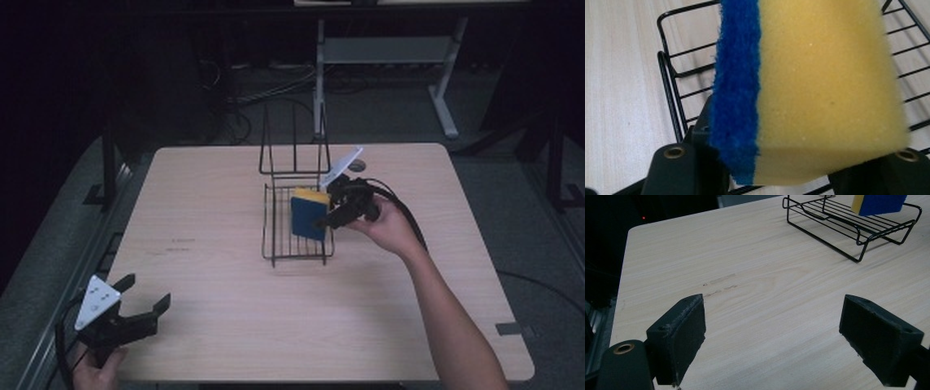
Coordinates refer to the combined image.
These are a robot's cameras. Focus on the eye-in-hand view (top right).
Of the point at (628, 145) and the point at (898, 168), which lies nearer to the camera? The point at (898, 168)
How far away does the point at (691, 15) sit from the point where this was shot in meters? 0.248 m
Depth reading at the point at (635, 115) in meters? 0.211 m
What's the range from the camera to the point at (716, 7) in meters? 0.251 m
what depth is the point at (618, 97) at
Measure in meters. 0.217 m
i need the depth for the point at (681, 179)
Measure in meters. 0.061 m
